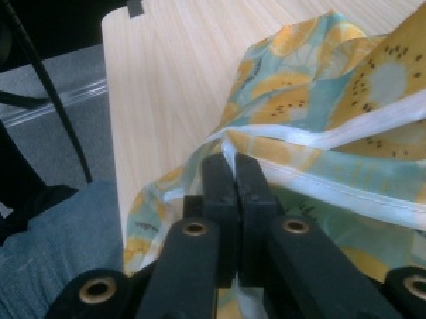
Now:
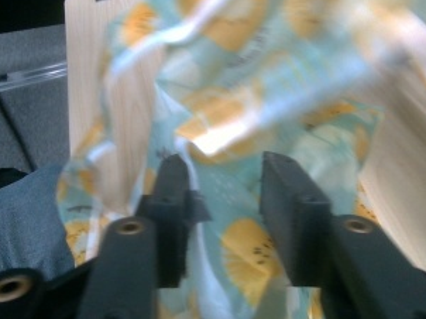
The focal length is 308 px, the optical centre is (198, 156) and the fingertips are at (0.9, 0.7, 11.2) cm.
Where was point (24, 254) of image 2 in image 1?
[79, 270]
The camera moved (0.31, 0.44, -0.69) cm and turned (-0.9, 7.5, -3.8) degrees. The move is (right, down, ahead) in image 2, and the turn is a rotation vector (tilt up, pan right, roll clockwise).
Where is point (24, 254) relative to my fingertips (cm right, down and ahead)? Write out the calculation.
Match in image 1: (79, 270)
Lens distortion: small
Corrected for the turn = (79, 270) rotated by (0.9, -7.5, 3.8) degrees = (23, 262)
Shift in y = 262 - 254 = 8 px, too small to triangulate
Depth: about 28.6 cm
Right of the camera: about -16.3 cm
Down from the camera: about 9.2 cm
From the fingertips = (right, down, depth) - fingertips = (-16.3, 9.2, 28.6) - (0.9, 0.7, 11.2) = (-17.2, 8.5, 17.4) cm
Between the fingers? no
